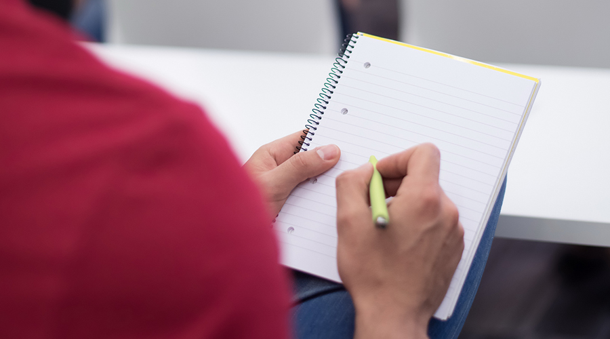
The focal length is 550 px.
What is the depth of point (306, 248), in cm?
44.5
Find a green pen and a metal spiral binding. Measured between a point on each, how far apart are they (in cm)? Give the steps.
Green pen: pixel (377, 197), depth ≈ 38.2 cm
Metal spiral binding: pixel (327, 92), depth ≈ 49.4 cm
Difference in the image plane ≈ 9.4 cm
Depth difference = 49.4 - 38.2 = 11.2 cm
Straight-line distance = √(difference in the image plane² + depth difference²) = √(9.4² + 11.2²) = 14.6 cm
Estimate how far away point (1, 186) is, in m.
0.217
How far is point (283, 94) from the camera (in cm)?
64.5
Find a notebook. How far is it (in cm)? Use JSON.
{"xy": [402, 120], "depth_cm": 46.5}
